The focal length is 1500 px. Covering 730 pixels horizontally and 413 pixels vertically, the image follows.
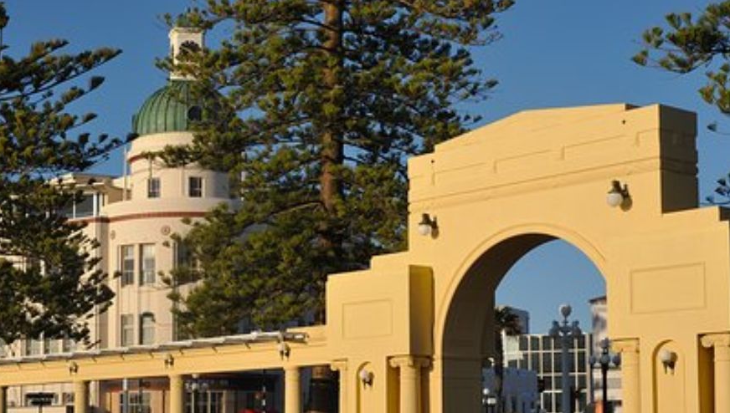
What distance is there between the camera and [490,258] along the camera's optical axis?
26.9 meters

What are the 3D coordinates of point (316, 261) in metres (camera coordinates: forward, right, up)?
(36.53, -1.19, -1.33)

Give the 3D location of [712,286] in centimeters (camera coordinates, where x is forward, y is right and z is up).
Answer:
(2178, 500, -115)

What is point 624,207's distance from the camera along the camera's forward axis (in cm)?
2381

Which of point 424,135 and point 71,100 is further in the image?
point 71,100

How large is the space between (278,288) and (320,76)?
532 centimetres

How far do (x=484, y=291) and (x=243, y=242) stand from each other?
38.0 feet

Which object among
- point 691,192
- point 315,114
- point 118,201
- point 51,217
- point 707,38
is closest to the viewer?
point 691,192

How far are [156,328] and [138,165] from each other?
25.4 feet

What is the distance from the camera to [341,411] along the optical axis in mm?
29394

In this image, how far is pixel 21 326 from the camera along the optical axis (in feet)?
156

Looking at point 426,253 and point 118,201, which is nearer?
point 426,253

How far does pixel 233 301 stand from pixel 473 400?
420 inches

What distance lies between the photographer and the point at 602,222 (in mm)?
24254

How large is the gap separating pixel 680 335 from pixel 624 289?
1302 millimetres

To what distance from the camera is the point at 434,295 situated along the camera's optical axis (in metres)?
27.7

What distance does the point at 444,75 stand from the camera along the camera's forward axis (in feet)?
121

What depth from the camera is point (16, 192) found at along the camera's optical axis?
1904 inches

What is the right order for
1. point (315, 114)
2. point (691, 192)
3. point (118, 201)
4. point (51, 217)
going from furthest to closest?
point (118, 201) > point (51, 217) > point (315, 114) > point (691, 192)

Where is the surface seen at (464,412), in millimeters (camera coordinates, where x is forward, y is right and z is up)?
(28062, 1851, -3850)

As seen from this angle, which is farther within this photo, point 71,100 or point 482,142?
point 71,100

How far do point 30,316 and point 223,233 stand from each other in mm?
14246

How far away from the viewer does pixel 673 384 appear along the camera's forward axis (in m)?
22.5
